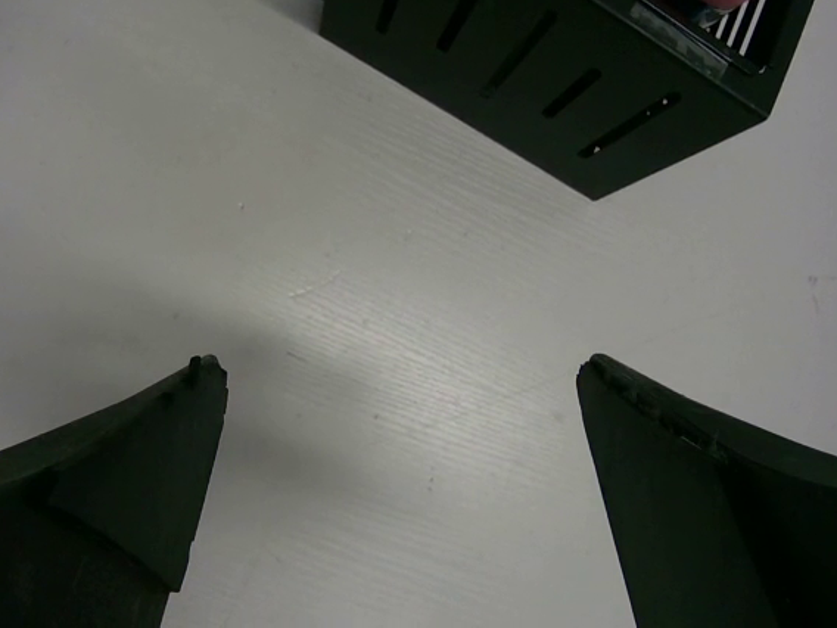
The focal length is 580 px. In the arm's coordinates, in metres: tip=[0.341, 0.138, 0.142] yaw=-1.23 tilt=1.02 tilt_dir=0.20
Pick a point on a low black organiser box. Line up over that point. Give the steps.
Low black organiser box: at (491, 39)
Going straight down, the gripper lands at: (337, 372)
Gap right in the image: about 0.057 m
Gap up in the image: about 0.142 m
Image right, in the arm's axes = (cos(yaw), sin(yaw)) = (cos(-1.23), sin(-1.23)) = (0.334, -0.942)
Image up, in the arm's axes = (-sin(yaw), cos(yaw)) = (0.942, 0.334)
Move = gap right * image right + gap up * image up = 0.057 * (0.334, -0.942) + 0.142 * (0.942, 0.334) = (0.153, -0.006) m
Target = tip + move = (0.341, 0.138) + (0.153, -0.006) = (0.494, 0.132) m
Length of the move = sqrt(0.153^2 + (-0.006)^2) = 0.153 m
Lined up already (within 0.02 m)? 0.153 >= 0.02, so no
